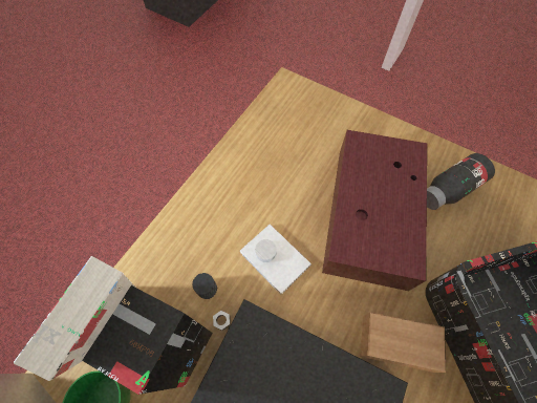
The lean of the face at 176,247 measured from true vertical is 90 degrees.
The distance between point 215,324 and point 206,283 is 2 inches.
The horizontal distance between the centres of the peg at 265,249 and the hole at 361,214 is 5 inches.
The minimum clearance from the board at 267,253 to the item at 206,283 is 2 inches.
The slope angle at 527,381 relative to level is 0 degrees.
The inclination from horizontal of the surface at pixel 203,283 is 0 degrees.
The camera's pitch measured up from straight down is 27 degrees.
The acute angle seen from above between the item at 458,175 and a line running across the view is 32 degrees.
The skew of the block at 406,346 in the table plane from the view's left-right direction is 11 degrees.
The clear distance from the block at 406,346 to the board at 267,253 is 3 inches.
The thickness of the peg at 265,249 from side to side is 1 inch.
